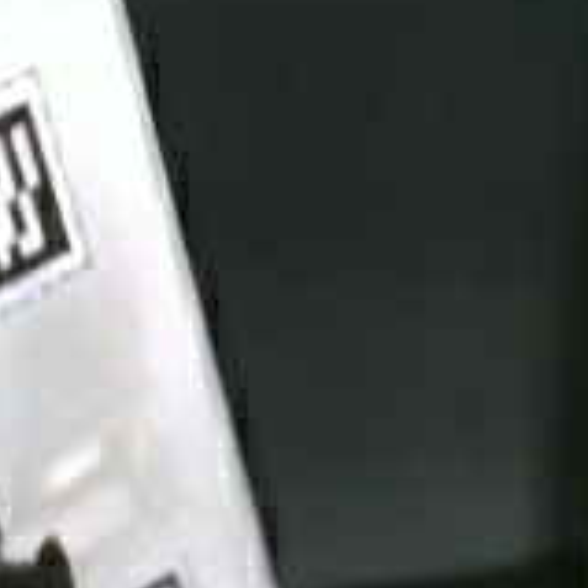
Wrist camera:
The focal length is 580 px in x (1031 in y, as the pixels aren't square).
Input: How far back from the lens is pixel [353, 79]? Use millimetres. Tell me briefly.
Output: Looks like 140 millimeters.
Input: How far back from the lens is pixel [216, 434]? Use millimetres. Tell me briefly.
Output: Looks like 155 millimeters.
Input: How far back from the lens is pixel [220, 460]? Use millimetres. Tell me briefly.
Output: Looks like 157 millimeters.
